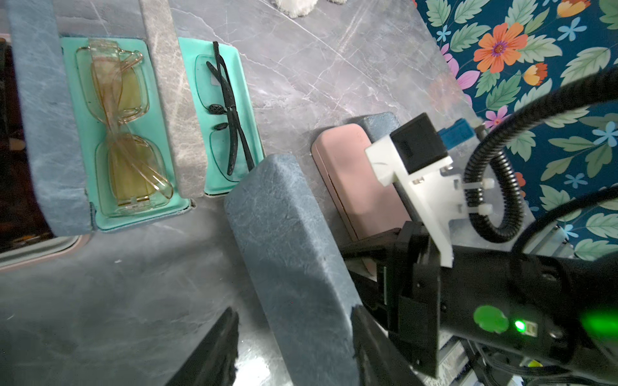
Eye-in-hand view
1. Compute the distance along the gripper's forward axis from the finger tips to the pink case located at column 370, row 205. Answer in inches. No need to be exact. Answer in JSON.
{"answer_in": 5}
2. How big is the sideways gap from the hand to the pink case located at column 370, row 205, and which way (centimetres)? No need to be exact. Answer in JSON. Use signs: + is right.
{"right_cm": 8}
